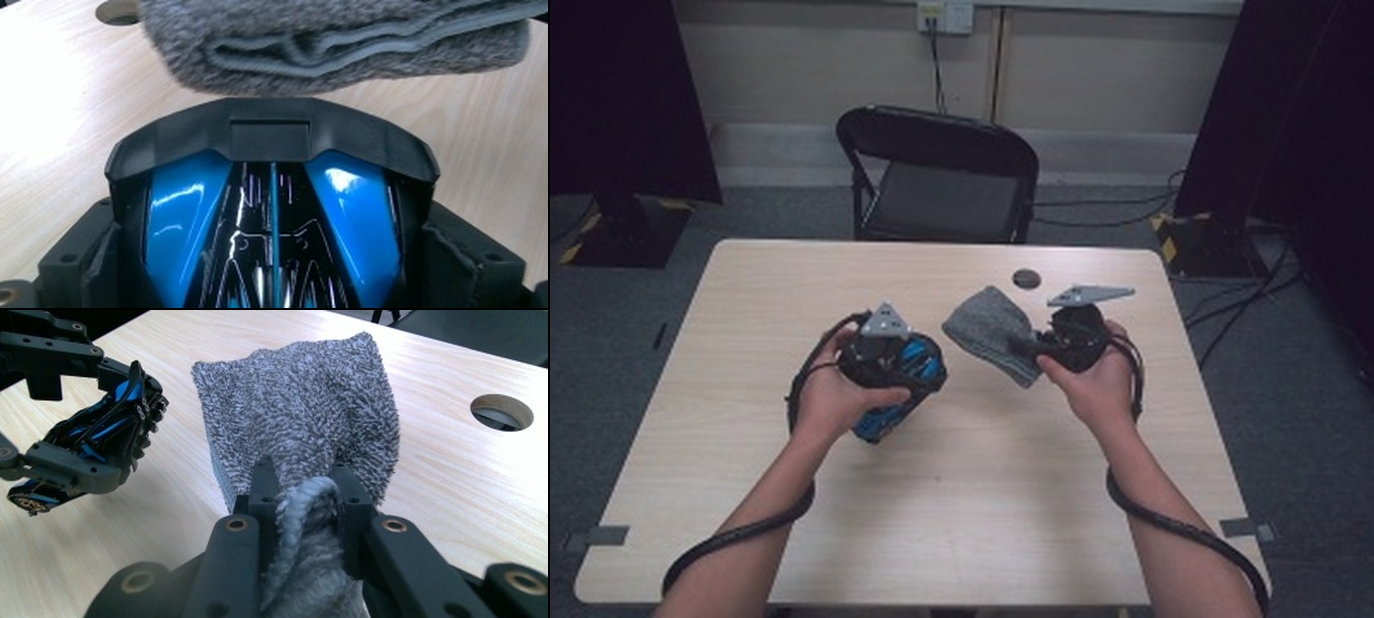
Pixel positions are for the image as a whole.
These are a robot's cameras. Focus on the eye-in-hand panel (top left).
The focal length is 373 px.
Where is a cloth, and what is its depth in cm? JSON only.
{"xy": [343, 29], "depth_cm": 14.0}
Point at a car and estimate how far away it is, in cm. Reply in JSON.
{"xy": [273, 243], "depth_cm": 7.1}
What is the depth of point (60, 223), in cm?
20.7
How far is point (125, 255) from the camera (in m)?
0.076
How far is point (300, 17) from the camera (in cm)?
13.5
